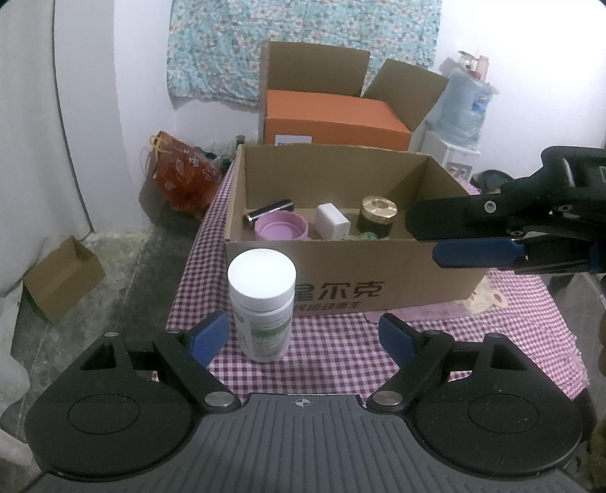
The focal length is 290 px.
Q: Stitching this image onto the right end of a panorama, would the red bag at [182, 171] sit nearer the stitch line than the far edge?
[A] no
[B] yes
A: [B] yes
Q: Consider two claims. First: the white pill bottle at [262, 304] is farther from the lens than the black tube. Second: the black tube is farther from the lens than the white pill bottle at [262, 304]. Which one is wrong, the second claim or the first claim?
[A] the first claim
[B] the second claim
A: [A] the first claim
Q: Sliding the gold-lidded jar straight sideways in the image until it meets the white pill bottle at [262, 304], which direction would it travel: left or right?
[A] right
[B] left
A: [B] left
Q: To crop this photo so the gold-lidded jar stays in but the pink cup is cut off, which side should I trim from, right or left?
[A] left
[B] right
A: [A] left
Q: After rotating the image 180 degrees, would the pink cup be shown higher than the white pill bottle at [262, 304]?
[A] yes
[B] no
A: [B] no
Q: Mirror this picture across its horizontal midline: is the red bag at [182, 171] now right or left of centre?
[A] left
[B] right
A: [A] left
